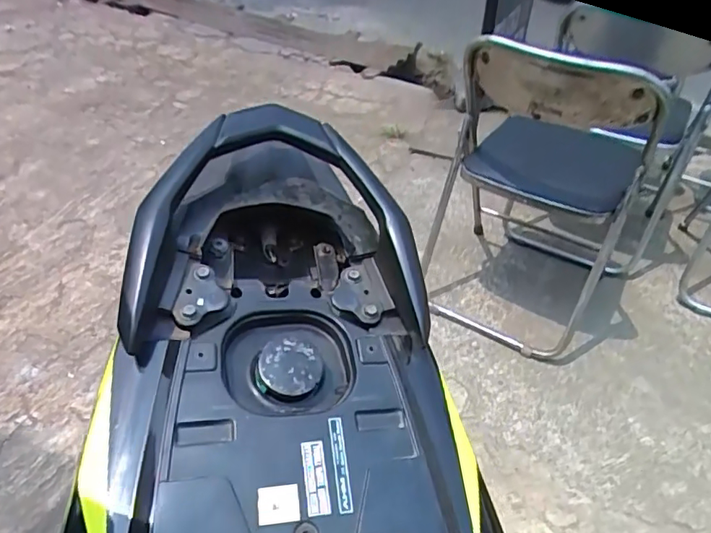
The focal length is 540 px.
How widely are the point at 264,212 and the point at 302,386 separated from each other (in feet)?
0.629

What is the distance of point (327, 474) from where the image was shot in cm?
41.8

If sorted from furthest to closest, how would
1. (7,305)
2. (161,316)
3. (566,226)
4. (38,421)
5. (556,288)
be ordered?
(566,226)
(556,288)
(7,305)
(38,421)
(161,316)

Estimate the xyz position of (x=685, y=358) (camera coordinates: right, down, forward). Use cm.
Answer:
(87.5, 24.4, 142.5)

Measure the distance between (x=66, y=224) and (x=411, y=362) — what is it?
1.460 metres

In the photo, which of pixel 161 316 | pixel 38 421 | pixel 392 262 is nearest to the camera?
pixel 161 316

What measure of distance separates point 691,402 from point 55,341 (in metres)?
1.555

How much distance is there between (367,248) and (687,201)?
189.1cm

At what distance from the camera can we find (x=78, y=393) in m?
1.218

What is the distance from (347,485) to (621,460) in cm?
100.0

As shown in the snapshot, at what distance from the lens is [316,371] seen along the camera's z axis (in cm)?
46.4

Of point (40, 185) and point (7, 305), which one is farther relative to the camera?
point (40, 185)

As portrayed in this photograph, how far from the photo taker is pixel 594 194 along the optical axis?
1.386 meters

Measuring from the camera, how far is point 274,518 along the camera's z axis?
0.390 meters

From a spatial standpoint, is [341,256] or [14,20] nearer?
[341,256]

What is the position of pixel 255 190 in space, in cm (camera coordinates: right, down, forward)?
(-10.6, -8.1, 56.8)

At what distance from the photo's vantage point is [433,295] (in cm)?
155.0

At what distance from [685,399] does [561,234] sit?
0.633 metres

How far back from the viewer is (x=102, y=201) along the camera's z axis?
1.720 meters

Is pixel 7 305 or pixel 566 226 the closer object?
pixel 7 305

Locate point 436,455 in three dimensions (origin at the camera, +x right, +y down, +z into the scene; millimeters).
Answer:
(67, 158, 448)

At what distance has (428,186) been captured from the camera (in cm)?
214.8

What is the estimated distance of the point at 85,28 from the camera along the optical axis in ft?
7.641
